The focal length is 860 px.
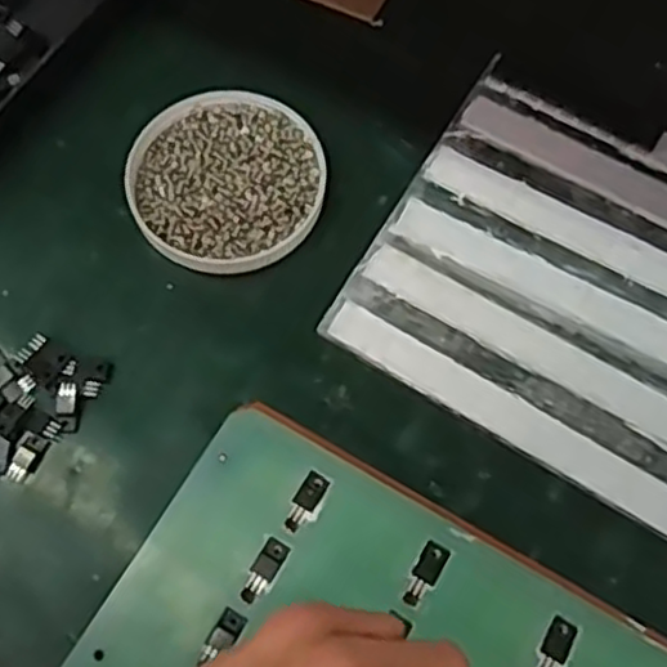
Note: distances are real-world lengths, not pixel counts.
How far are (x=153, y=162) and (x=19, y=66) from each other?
0.323 feet

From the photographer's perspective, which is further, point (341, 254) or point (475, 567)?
point (341, 254)

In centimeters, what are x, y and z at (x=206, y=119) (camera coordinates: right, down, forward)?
(-6.7, -11.3, 45.2)

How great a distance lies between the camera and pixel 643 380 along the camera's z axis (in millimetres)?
403

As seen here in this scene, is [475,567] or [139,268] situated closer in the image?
[475,567]

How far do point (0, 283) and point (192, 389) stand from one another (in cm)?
11.3

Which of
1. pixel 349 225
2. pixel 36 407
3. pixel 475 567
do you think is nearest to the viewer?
pixel 475 567

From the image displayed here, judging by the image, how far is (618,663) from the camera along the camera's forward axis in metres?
0.333

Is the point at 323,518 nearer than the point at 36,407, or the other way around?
the point at 323,518

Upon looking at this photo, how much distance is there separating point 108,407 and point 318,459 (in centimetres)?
10.4

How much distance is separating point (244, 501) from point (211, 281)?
118 millimetres

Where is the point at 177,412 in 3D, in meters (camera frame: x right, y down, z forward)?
(-0.073, 0.037, 0.396)

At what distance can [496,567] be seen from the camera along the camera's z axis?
0.345 meters

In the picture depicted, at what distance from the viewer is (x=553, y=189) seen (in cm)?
44.3

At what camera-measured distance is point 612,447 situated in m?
0.394

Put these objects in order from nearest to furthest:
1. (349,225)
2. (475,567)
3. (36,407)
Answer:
1. (475,567)
2. (36,407)
3. (349,225)

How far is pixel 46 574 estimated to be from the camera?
1.198 ft

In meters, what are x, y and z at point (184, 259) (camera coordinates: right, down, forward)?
(-0.074, -0.036, 0.422)

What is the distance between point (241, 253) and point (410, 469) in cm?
13.3

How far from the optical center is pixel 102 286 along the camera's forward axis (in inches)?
16.43

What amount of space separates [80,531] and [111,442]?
42mm

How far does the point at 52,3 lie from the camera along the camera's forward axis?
48.2 cm

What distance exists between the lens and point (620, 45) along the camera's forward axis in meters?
0.493
